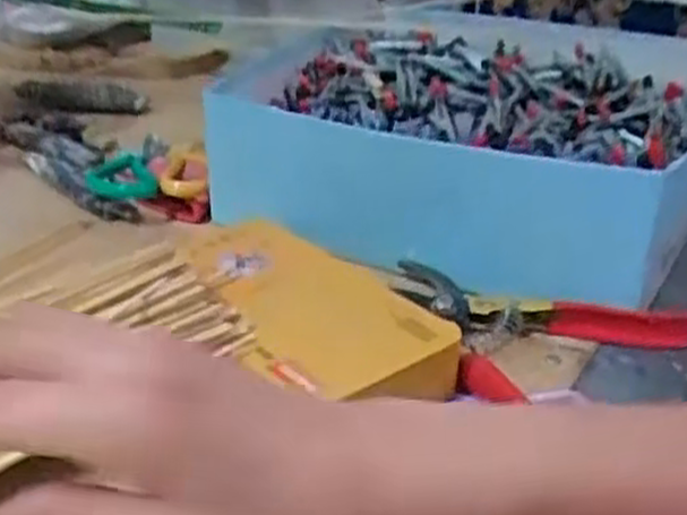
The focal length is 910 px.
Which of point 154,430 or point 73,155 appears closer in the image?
point 154,430

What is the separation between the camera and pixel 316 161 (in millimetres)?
620

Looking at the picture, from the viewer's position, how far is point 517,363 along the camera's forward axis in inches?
20.46

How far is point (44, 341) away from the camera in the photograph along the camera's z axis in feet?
0.834

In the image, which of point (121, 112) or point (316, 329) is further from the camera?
point (121, 112)

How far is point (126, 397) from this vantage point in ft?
0.762

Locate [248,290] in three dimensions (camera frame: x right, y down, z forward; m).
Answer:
(-0.053, 0.019, 0.502)

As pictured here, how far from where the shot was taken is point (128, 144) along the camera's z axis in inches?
34.07

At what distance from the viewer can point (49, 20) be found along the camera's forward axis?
40.95 inches

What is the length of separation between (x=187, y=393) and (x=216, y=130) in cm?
40.5

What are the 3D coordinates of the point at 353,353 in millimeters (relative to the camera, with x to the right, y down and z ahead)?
(4, 48, 446)

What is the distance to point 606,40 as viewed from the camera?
791 mm

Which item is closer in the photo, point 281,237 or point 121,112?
point 281,237

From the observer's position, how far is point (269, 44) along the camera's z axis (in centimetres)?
88.9

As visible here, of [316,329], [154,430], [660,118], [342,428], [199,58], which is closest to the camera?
[154,430]

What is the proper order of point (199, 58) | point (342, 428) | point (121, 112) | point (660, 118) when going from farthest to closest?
1. point (199, 58)
2. point (121, 112)
3. point (660, 118)
4. point (342, 428)

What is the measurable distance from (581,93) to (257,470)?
0.566 meters

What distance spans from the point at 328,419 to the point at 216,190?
0.440 meters

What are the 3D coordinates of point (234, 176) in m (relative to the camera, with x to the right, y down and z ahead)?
(-0.080, -0.058, 0.659)

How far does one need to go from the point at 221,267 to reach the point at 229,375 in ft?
0.938

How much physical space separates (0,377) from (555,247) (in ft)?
1.401

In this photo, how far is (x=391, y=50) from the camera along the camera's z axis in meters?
0.753

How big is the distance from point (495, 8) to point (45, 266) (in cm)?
46.4
